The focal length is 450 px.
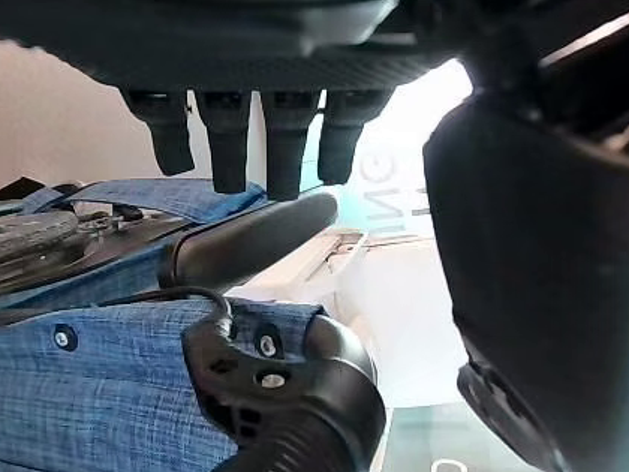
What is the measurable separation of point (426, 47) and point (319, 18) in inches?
0.69

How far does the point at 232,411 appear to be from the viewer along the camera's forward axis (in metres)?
0.120

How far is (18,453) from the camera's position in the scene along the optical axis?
0.253 m

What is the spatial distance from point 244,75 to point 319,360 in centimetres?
8.8

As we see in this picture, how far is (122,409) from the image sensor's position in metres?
0.214

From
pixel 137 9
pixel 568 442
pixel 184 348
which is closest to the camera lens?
pixel 137 9

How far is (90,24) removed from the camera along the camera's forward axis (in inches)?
2.18

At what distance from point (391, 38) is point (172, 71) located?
33 mm

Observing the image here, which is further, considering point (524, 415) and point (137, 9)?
point (524, 415)

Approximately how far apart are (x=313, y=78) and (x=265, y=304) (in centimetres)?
12.5

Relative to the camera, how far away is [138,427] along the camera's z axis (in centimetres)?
21.0

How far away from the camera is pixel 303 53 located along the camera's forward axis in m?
0.065

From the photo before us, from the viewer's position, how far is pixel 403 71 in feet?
0.247

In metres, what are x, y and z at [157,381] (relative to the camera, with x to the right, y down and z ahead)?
(-0.074, 0.068, 0.206)

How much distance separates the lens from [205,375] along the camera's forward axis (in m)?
0.132

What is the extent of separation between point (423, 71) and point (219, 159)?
0.075 metres

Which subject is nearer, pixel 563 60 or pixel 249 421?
pixel 563 60

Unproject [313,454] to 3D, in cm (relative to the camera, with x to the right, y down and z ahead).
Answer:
(0.0, 5.0, 10.4)

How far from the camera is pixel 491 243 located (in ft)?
0.226

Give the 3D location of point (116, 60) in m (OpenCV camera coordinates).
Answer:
(-0.030, -0.026, 0.065)

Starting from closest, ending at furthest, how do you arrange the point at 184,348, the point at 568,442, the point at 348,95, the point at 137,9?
the point at 137,9 < the point at 568,442 < the point at 348,95 < the point at 184,348
